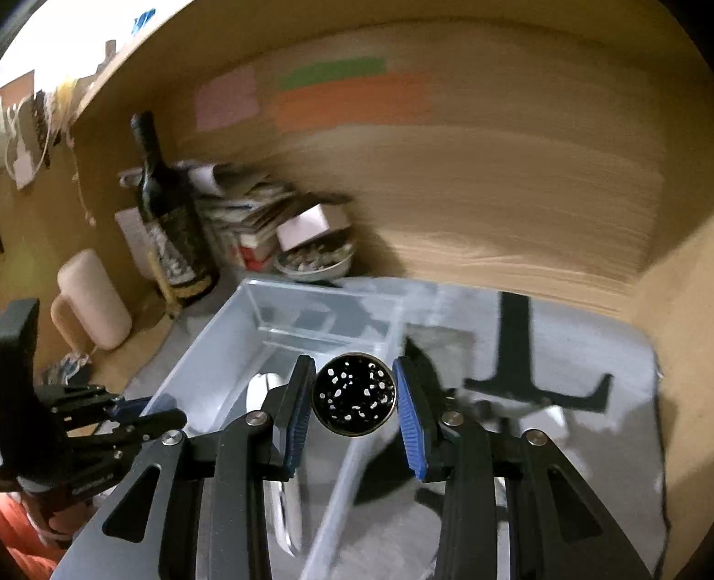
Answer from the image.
distance camera to the spot at pixel (174, 421) (centimetres) = 15.8
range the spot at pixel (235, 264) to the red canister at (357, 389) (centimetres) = Not in this picture.
depth reading for the round dark speckled canister (centimetres) = 10.6
